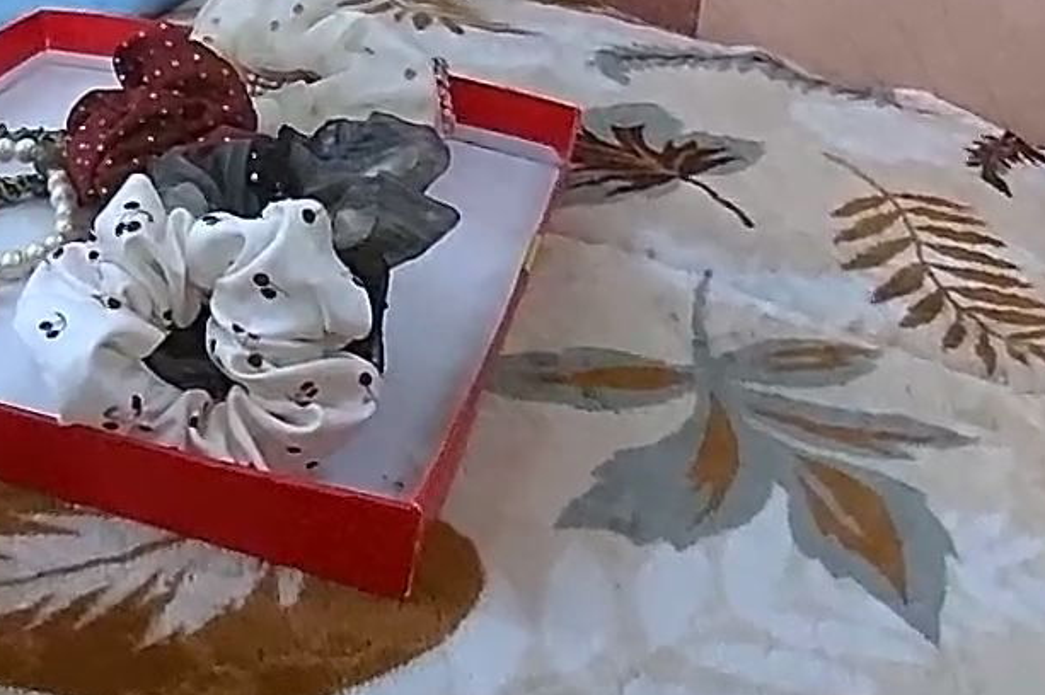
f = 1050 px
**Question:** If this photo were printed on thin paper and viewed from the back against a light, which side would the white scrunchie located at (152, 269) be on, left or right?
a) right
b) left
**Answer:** a

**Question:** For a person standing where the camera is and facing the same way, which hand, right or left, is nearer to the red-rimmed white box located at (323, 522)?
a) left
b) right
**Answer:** a

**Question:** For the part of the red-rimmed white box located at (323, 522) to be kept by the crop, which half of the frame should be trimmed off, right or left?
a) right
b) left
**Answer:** a

